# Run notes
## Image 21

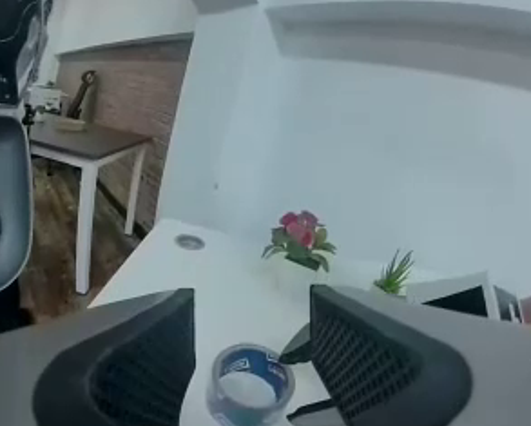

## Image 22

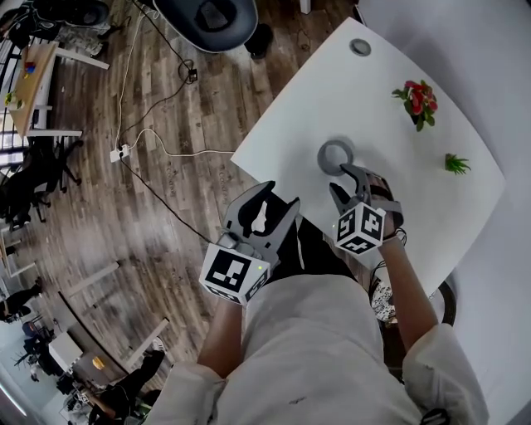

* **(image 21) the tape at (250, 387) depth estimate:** 0.31 m
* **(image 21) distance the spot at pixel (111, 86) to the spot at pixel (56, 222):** 1.35 m
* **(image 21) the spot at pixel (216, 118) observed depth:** 1.03 m
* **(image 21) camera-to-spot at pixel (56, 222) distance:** 1.75 m
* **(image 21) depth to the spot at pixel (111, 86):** 2.18 m
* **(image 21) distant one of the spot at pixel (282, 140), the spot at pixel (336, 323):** The spot at pixel (282, 140)
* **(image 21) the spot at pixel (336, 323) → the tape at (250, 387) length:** 0.29 m
